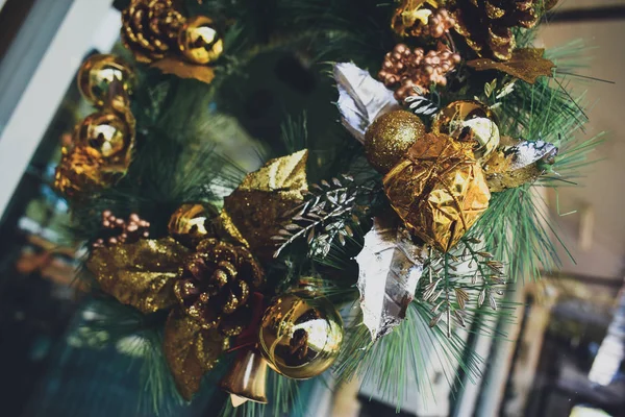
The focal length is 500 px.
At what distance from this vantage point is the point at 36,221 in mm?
623

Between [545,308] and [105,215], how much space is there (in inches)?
16.4

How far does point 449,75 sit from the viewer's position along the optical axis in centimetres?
38

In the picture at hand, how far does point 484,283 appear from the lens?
0.32m

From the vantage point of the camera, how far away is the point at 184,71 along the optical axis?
1.53 feet

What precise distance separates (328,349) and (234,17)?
370mm

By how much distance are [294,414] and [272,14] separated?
0.41 m

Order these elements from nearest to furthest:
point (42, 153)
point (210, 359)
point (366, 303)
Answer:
point (366, 303) → point (210, 359) → point (42, 153)

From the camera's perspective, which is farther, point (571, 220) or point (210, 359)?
point (571, 220)

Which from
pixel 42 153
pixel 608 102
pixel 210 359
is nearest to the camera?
pixel 210 359

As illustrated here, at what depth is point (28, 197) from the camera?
58 cm

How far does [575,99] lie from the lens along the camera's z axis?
418 mm

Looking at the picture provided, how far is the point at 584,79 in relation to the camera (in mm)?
465

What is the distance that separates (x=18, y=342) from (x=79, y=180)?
29cm

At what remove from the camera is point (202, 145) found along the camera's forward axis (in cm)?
53

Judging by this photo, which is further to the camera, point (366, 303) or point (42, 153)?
point (42, 153)

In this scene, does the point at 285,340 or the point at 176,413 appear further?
the point at 176,413

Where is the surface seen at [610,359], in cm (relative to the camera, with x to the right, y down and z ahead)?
(25, 13, 42)

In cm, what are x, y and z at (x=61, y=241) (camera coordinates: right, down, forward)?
(-30, 4, 60)

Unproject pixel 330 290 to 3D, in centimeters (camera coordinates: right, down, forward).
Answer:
(1, 6, 38)

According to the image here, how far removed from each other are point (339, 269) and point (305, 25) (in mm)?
289

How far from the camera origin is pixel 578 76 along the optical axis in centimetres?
42

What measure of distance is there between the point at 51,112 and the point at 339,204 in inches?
13.3
